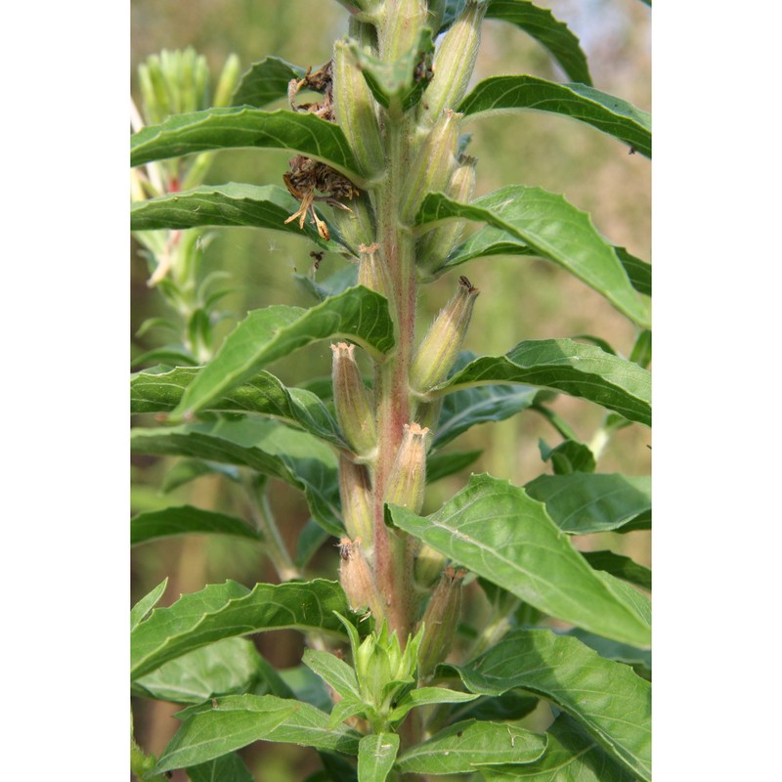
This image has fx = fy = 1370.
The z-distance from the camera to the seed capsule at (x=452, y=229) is 31 centimetres.
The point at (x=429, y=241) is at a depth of 31 centimetres.
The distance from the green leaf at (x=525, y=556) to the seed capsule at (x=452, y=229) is 8 centimetres.
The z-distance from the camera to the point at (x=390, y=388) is 32 centimetres.
